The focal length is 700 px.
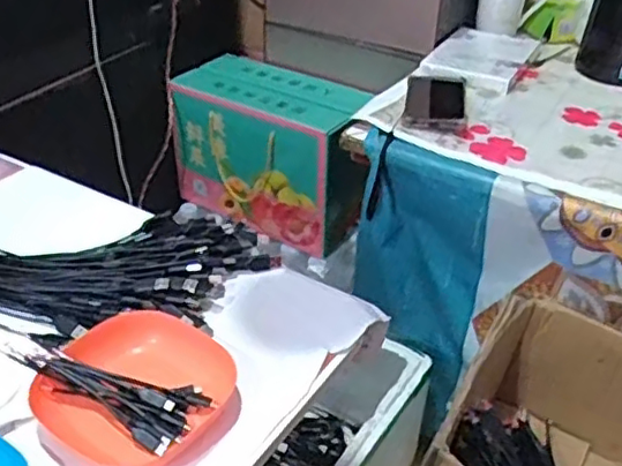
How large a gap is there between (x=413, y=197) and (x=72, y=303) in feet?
1.441

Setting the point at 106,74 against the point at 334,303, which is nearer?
the point at 334,303

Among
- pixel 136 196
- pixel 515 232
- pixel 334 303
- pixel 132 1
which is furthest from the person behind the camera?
pixel 136 196

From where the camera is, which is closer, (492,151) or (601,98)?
(492,151)

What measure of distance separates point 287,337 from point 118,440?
16.7cm

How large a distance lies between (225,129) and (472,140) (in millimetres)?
435

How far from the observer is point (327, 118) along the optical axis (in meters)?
1.068

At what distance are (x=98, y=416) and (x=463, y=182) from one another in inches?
19.43

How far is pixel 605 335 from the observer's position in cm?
80.4

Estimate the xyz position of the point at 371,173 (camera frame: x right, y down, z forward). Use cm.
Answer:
(7.6, -7.5, 89.7)

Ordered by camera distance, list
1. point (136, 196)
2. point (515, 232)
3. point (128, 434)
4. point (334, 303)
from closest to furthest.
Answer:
point (128, 434) → point (334, 303) → point (515, 232) → point (136, 196)

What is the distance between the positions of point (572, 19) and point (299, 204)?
1.745 feet

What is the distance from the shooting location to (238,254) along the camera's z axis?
2.238 feet

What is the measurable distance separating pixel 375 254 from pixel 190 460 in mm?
513

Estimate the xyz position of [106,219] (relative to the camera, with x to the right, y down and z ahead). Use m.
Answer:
(-0.232, -0.015, 0.788)

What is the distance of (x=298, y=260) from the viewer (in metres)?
1.186

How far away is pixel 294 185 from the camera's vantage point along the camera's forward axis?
1.117 meters

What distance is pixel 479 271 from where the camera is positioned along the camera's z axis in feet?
2.965

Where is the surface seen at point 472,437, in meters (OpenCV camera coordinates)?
(0.168, 0.213, 0.743)

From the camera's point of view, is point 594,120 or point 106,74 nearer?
point 594,120

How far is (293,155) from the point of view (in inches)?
42.83

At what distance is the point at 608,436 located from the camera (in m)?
0.853

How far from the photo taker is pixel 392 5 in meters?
1.090
